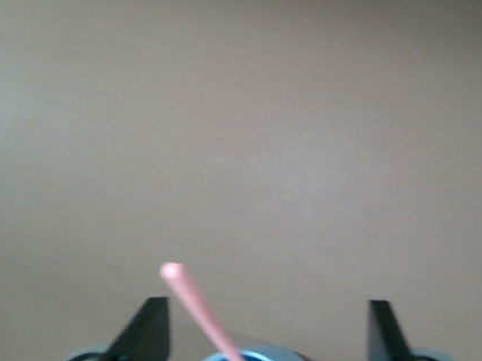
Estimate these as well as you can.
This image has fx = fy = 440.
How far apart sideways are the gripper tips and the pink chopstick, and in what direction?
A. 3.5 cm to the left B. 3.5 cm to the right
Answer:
A
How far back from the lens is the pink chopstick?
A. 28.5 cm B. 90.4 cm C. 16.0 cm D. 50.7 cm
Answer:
C
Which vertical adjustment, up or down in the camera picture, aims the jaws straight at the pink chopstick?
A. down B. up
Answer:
B
